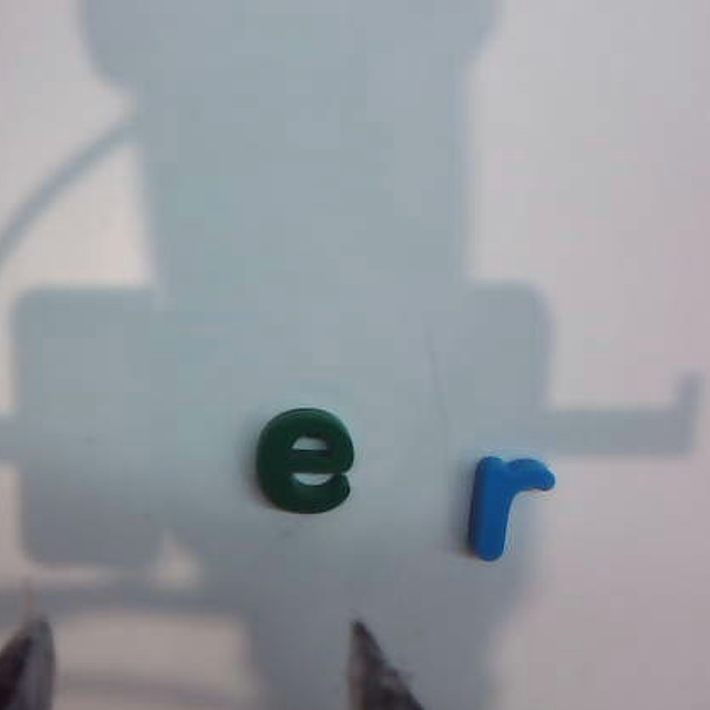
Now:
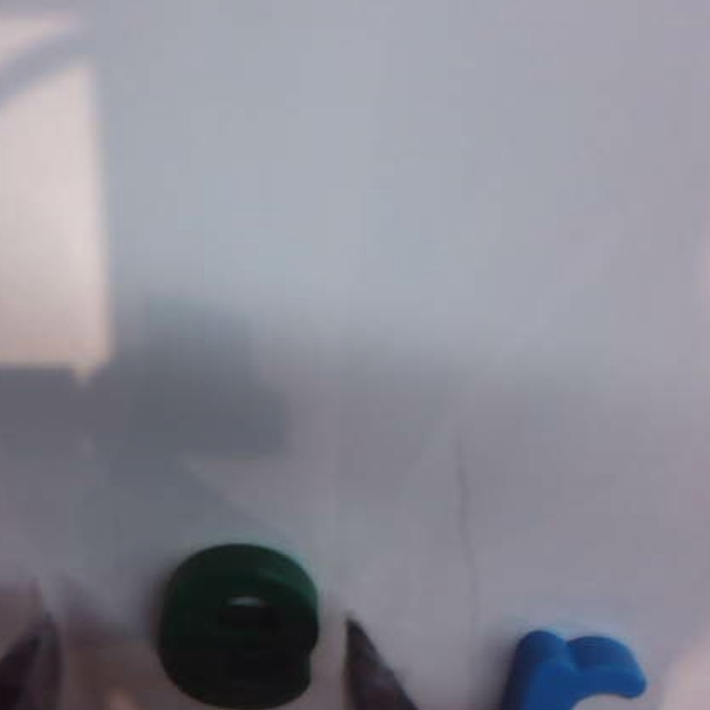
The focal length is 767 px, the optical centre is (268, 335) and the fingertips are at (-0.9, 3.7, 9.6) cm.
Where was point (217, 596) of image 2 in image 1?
[291, 436]
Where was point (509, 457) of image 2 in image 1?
[458, 338]
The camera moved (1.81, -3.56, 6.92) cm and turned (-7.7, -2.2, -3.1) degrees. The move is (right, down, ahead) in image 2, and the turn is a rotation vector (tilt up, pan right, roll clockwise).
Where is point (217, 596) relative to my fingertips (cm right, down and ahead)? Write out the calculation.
Same point in image 1: (291, 436)
Lens distortion: small
Without the rotation = (291, 436) rotated by (7.7, 2.2, 3.1) degrees = (318, 334)
Parallax in y = 334 − 596 = -262 px
Pixels from centre = 334 − 335 = -1 px
Depth = (focal length × move down − pixels from centre × move ahead) / parallax = (767 × (-3.56) − (-1) × 6.92) / (-262) = (-2730.52 − (-6.92)) / (-262) = -2723.6 / (-262) = 10.4 cm
Right of the camera = (x − centre x) × depth / focal length = (217 − 268) × 10.4 / 767 = -0.7 cm
Down from the camera = (y − centre y) × depth / focal length = (596 − 335) × 10.4 / 767 = 3.5 cm
From the fingertips = (right, down, depth) − fingertips = (-0.7, 3.5, 10.4) − (-0.9, 3.7, 9.6) = (0.2, -0.2, 0.8) cm
Between the fingers? maybe
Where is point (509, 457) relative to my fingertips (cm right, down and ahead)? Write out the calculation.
Same point in image 1: (458, 338)
Lens distortion: small
Without the rotation = (458, 338) rotated by (7.7, 2.2, 3.1) degrees = (494, 245)
Parallax in y = 245 − 457 = -212 px
Pixels from centre = 245 − 335 = -90 px
Depth = (focal length × move down − pixels from centre × move ahead) / parallax = (767 × (-3.56) − (-90) × 6.92) / (-212) = (-2730.52 − (-622.8)) / (-212) = -2107.72 / (-212) = 9.9 cm
Right of the camera = (x − centre x) × depth / focal length = (509 − 268) × 9.9 / 767 = 3.1 cm
Down from the camera = (y − centre y) × depth / focal length = (457 − 335) × 9.9 / 767 = 1.6 cm
From the fingertips = (right, down, depth) − fingertips = (3.1, 1.6, 9.9) − (-0.9, 3.7, 9.6) = (4.0, -2.1, 0.3) cm
Between the fingers? no
